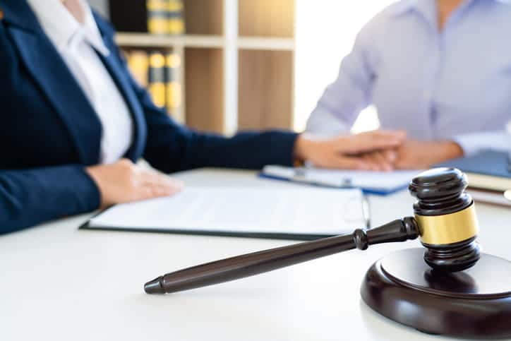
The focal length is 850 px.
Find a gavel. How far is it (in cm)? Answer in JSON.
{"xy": [426, 224], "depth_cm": 65.1}
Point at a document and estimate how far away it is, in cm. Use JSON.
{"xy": [243, 212], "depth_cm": 88.5}
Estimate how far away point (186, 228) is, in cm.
83.6
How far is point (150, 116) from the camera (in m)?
1.250
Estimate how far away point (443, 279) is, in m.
0.647
